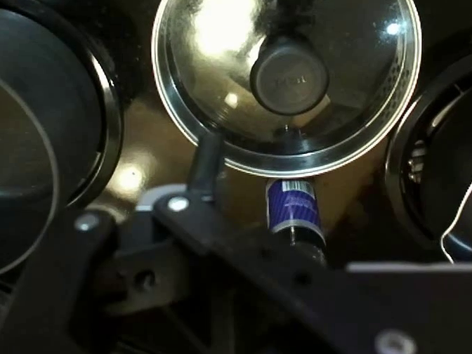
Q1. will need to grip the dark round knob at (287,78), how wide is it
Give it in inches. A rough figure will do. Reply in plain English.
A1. The dark round knob at (287,78) is approximately 2 in in width.

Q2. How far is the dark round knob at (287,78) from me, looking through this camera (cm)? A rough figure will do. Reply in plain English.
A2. In camera coordinates, the dark round knob at (287,78) has a depth of 34 cm.

